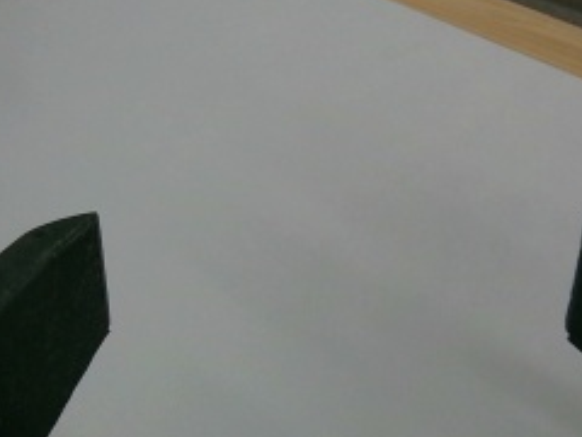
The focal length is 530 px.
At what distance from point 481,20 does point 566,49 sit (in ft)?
0.216

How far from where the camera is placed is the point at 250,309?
0.246 metres

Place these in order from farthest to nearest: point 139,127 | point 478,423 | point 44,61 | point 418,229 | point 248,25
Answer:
1. point 248,25
2. point 44,61
3. point 139,127
4. point 418,229
5. point 478,423

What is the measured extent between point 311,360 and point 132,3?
292 mm

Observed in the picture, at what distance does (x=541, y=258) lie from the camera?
0.867 ft

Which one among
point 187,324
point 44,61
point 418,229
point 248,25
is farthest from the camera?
point 248,25

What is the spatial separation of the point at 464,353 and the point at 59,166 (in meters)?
0.232

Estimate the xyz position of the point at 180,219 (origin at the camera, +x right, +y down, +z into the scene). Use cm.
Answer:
(-5.7, 0.1, 27.4)

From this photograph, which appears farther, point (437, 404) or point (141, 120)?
point (141, 120)

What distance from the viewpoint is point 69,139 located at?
304mm

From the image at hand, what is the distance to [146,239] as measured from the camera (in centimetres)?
26.7

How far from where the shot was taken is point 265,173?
29.2 cm

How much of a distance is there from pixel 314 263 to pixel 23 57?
244 mm

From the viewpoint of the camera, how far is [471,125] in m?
0.316

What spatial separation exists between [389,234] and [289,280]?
0.057 metres

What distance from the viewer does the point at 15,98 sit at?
32.2 cm

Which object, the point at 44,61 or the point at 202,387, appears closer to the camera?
the point at 202,387

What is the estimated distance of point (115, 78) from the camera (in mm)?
334

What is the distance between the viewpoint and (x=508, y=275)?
0.259m

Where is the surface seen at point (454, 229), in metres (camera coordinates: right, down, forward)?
(0.085, 0.006, 0.273)

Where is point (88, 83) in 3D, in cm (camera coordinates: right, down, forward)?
(-12.8, -8.5, 33.1)

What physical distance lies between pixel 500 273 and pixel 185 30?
0.258 metres

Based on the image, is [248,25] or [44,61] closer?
[44,61]
